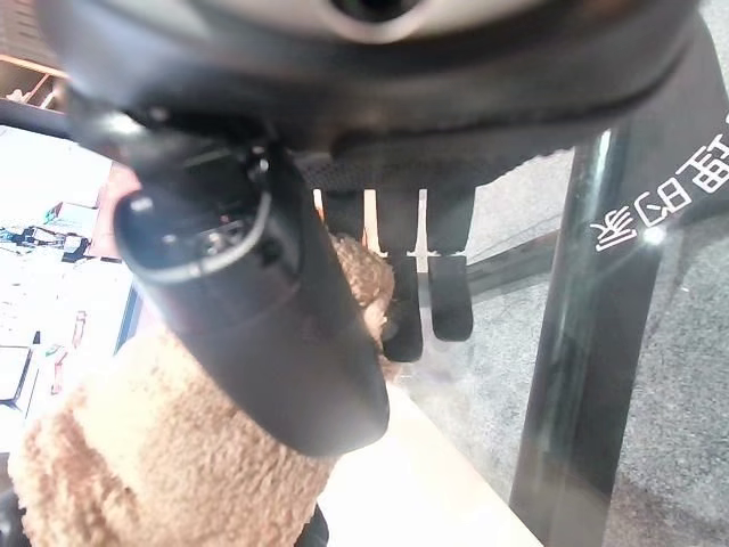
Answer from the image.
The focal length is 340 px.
1. How do pixel x=488, y=417 and pixel x=693, y=475 compare, which is closer to the camera? Answer in JSON.
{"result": "pixel x=693, y=475"}
2. Tell me whether pixel x=715, y=417 is closer to the camera than pixel x=343, y=429. Answer in JSON.
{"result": false}
3. What depth would a depth sensor at the camera report for pixel x=703, y=447 (centimeters)? Answer in JSON.
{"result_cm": 42.6}
4. depth from camera for pixel x=382, y=434
Answer in centimeters. Answer in JSON.
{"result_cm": 9.0}
5. Give me the direct distance from pixel x=715, y=417 to pixel x=693, y=475. Answer in centimeters. Answer in JSON.
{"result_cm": 8.1}
